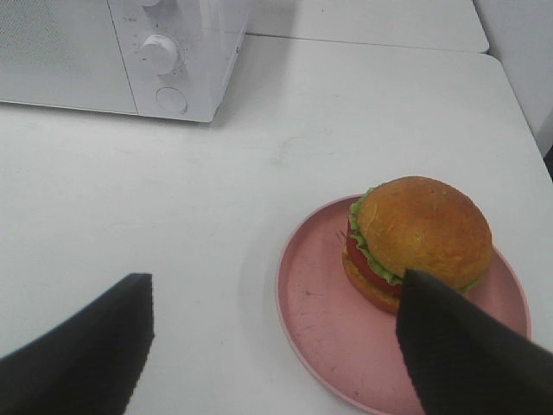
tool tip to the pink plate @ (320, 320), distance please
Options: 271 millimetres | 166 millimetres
271 millimetres
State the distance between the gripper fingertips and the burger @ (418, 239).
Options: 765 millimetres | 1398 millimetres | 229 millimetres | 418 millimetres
229 millimetres
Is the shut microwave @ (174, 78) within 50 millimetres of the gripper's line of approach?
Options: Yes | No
No
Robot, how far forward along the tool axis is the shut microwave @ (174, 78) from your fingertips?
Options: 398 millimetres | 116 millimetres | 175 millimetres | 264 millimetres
398 millimetres
